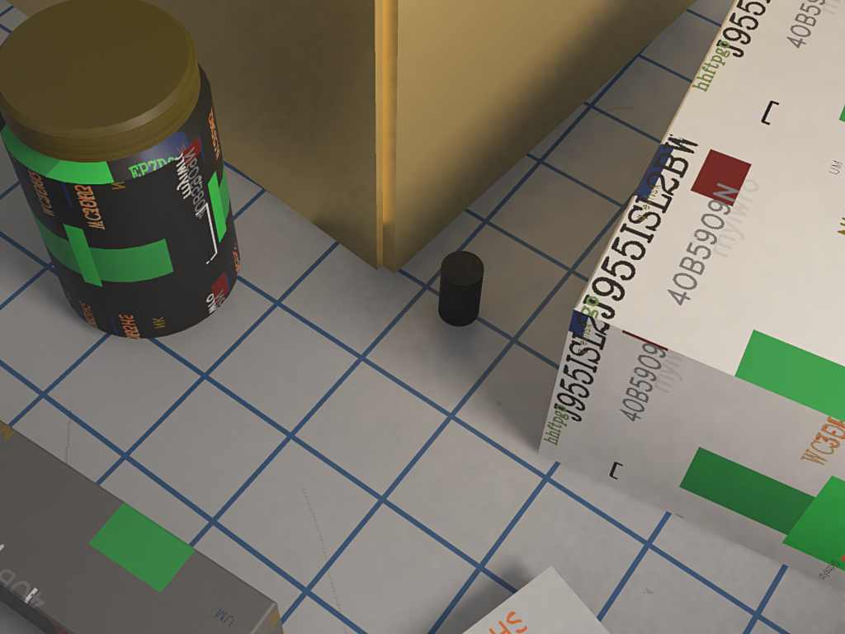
When you look at this photo, can you tell me which of the two, the jar @ (120,163) or the cap @ (460,288), is positioned farther away from the camera that took it? cap
From this vantage point, how far off is the surface at (474,20) (centimetres)? Number only. 38.8
Is it the case that the surface at (35,157) is closer to the camera than the surface at (390,196)? yes
Give the depth of the surface at (219,361) relative to the camera. (in centimetres) Number only. 43.4
How far away does the surface at (227,96) sit from the point where this was shot (centimetres)? Number only. 45.1
What's the distance between the cap @ (460,288) and the jar @ (120,163) (centimetres)? Number only. 13.4
